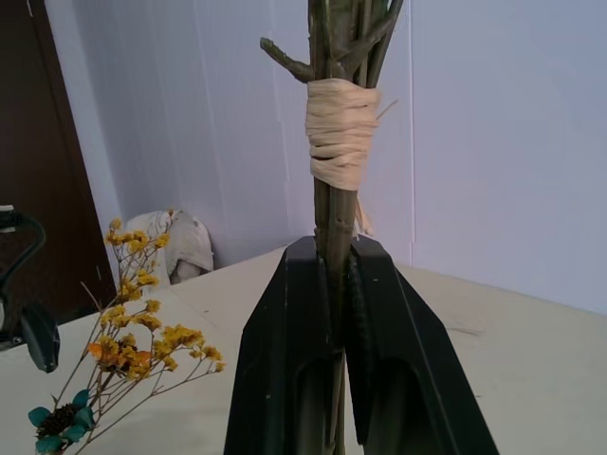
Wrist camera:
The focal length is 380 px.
Q1. Could you estimate how far the spot at pixel (328, 178) is from the camera in cm? Roughly is fine.
A1. 7cm

Q2. Could you estimate how far the spot at pixel (409, 309) is from the camera in cm? Roughly is fine.
A2. 7cm

Q3. Could you estimate how far the spot at pixel (203, 46) is from the camera in cm? Roughly is fine.
A3. 100cm

Q4. Could you estimate how far the spot at pixel (419, 203) is from the camera in cm? Roughly is fine.
A4. 68cm

Q5. Could you estimate how far the spot at pixel (454, 236) is from the camera in cm? Roughly is fine.
A5. 65cm

Q6. Could you estimate how far the spot at pixel (384, 288) is from the camera in cm? Roughly is fine.
A6. 7cm

